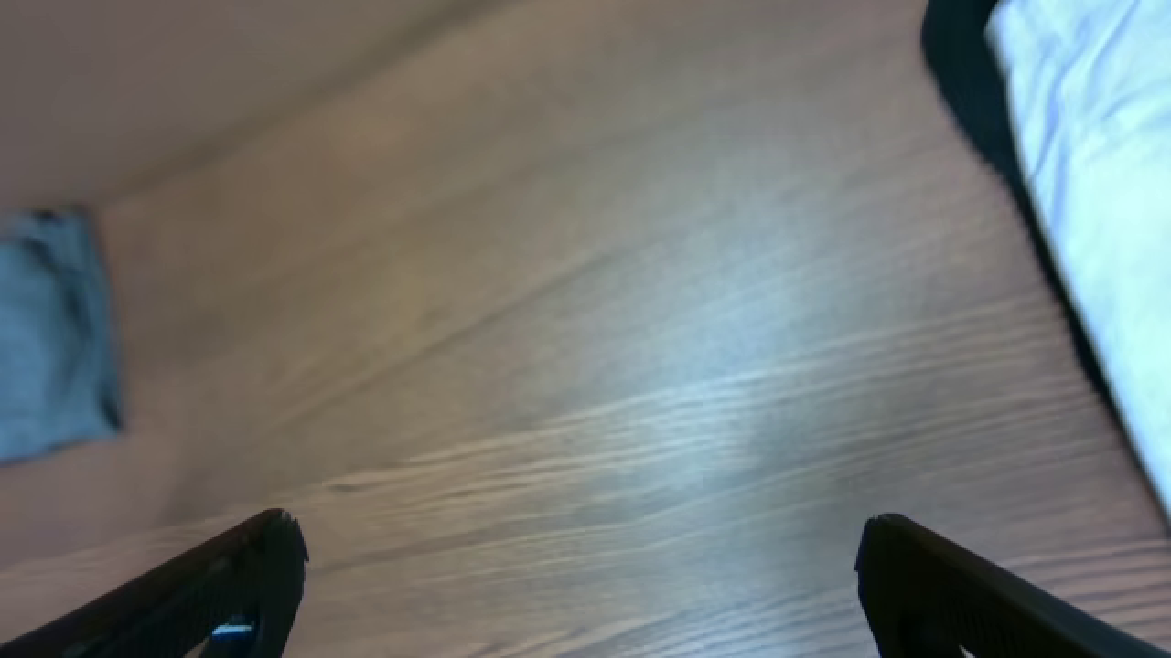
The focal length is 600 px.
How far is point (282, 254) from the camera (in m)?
0.590
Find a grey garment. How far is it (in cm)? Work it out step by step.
Location: (59, 364)
Edges: (61, 214), (61, 445)
Size in pixels = 445 - 214 = 231 px
Actual size ≈ 25.8 cm
Depth = focal length · actual size / size in pixels = 600 · 25.8 / 231 = 67.0 cm
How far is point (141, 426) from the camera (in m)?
0.634
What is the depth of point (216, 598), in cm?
7.3
